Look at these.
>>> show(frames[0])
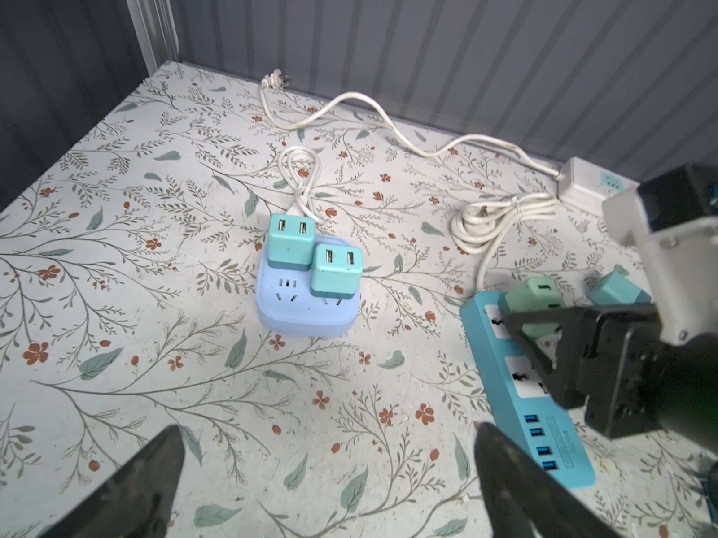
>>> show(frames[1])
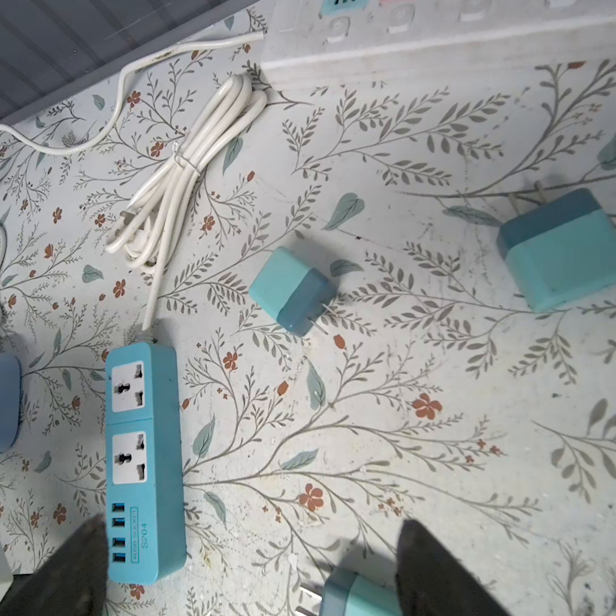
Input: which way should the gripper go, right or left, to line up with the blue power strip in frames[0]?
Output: Right.
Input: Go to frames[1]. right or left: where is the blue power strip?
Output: Left.
